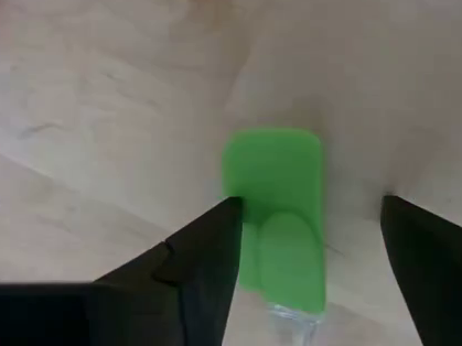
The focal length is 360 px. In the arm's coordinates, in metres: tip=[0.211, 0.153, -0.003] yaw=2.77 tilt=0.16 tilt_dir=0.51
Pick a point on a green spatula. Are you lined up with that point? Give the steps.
Green spatula: pixel (277, 214)
Going straight down, the gripper lands at: (310, 209)
Gap right in the image ≈ -0.009 m
Gap up in the image ≈ 0.002 m
Image right, in the arm's axes = (cos(yaw), sin(yaw)) = (cos(2.77), sin(2.77)) = (-0.932, 0.363)
Image up, in the arm's axes = (-sin(yaw), cos(yaw)) = (-0.363, -0.932)
Move = gap right × image right + gap up × image up = -0.009 × (-0.932, 0.363) + 0.002 × (-0.363, -0.932) = (0.008, -0.005) m
Target = tip + move = (0.211, 0.153) + (0.008, -0.005) = (0.219, 0.148) m
Distance to move = √(0.008² + (-0.005)²) = 0.009 m
Lined up (within 0.02 m)? 0.009 < 0.02, so yes
